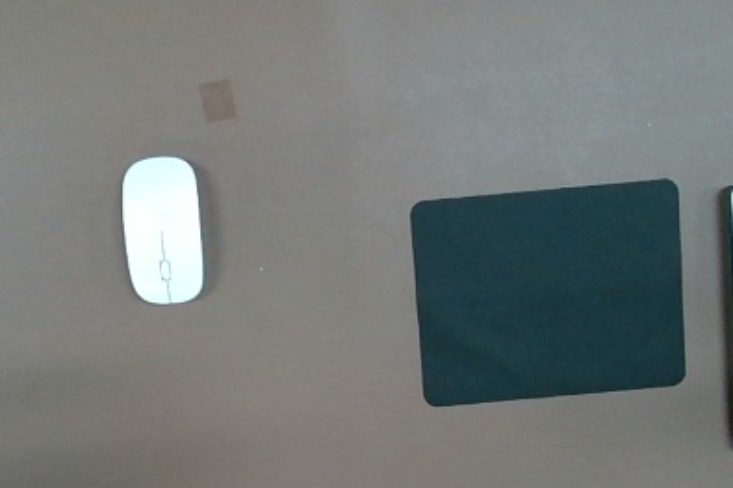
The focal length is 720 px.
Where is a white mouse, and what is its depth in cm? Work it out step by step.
Pixel: (164, 231)
Opposite edges: (156, 158), (167, 303)
Size in pixels = √((167 − 156)² + (303 − 158)²) = 145 px
True size ≈ 11.1 cm
Distance = focal length × true size / size in pixels = 720 × 11.1 / 145 = 55.1 cm
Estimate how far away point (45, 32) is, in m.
0.546
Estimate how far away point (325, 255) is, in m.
0.562
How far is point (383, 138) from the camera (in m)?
0.551
